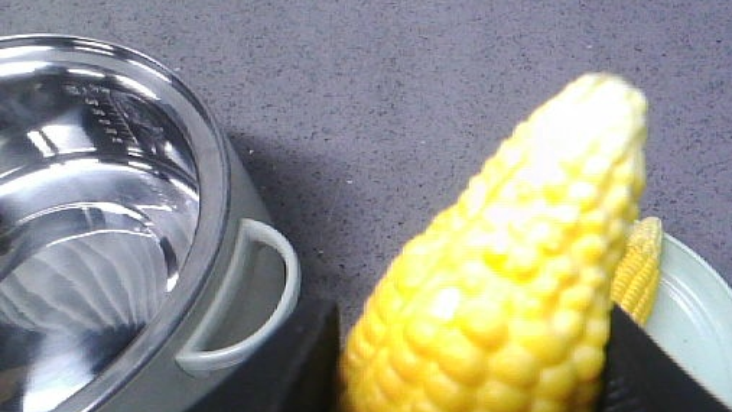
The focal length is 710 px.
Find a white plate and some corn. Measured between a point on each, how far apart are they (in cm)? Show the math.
White plate: at (700, 325), depth ≈ 42.4 cm
Corn: at (469, 369), depth ≈ 9.3 cm
Offset across the image ≈ 15.4 cm
Depth offset = 42.4 - 9.3 = 33.1 cm
Straight-line distance = sqrt(offset across the image^2 + depth offset^2) = sqrt(15.4^2 + 33.1^2) = 36.5 cm
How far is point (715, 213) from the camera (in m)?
0.48
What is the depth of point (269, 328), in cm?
30.8
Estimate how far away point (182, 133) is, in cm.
37.3
